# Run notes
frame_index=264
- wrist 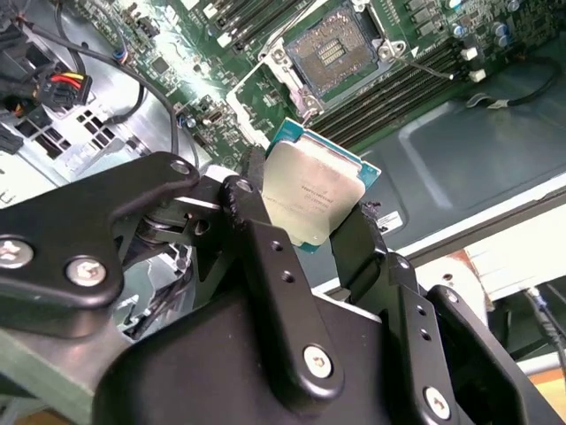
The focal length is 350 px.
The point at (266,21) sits 26.6 cm from the camera.
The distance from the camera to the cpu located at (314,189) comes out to 14.4 cm.
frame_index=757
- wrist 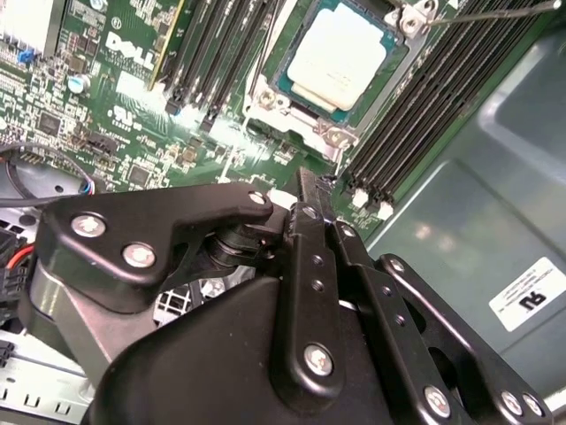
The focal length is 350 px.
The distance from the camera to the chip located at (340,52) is 18.4 cm.
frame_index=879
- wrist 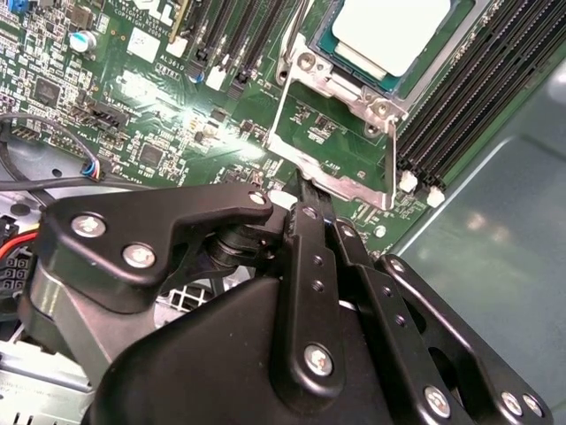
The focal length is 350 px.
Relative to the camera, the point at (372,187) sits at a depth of 21.1 cm.
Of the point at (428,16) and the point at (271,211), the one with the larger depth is the point at (428,16).
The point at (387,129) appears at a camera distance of 19.0 cm.
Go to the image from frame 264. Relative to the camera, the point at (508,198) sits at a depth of 19.7 cm.
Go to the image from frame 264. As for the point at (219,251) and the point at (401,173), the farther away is the point at (401,173).
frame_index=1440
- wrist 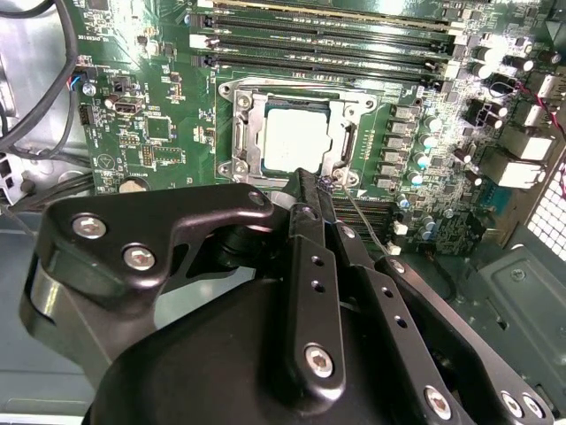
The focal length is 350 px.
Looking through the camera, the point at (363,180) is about 25.9 cm away.
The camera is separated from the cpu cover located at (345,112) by 22.5 cm.
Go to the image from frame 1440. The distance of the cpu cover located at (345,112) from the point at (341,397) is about 19.1 cm.
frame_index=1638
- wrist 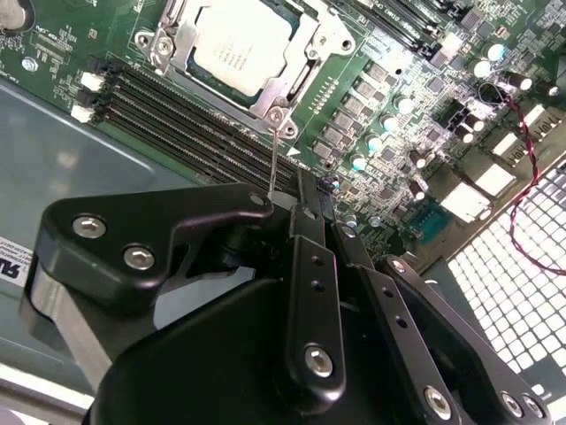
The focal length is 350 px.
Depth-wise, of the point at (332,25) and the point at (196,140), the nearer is the point at (332,25).
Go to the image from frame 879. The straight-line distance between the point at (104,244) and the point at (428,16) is 16.5 cm.
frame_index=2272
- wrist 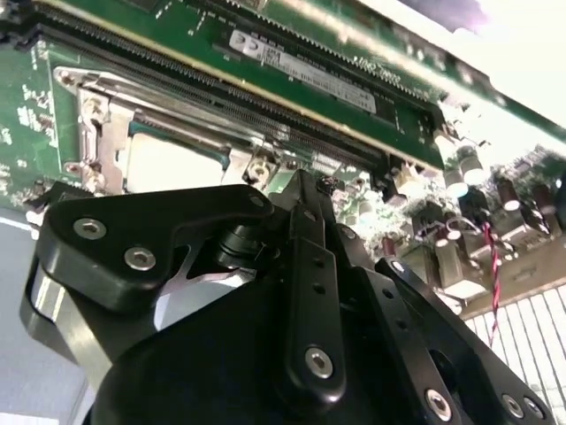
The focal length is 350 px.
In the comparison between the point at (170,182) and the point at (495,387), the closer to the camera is the point at (495,387).
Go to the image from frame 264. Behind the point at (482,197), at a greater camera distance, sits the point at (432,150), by 6.3 cm.
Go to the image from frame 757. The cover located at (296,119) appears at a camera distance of 20.4 cm.
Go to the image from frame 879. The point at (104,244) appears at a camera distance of 6.7 cm.
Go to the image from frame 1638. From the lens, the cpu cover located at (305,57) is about 18.3 cm away.
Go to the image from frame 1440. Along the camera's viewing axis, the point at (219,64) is 21.4 cm out.
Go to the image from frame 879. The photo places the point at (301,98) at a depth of 18.3 cm.
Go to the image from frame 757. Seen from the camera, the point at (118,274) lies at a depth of 6.3 cm.
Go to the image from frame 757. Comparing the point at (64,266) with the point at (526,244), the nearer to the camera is the point at (64,266).
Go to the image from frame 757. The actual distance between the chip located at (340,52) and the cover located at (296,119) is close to 4.3 cm.
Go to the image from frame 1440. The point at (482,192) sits 26.5 cm from the camera.
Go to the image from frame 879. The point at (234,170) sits 20.4 cm from the camera.
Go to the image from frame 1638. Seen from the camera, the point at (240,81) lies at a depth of 18.9 cm.
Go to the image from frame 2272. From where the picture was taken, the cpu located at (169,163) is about 15.1 cm away.
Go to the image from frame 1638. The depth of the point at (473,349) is 9.0 cm.
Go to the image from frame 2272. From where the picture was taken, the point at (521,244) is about 16.1 cm away.
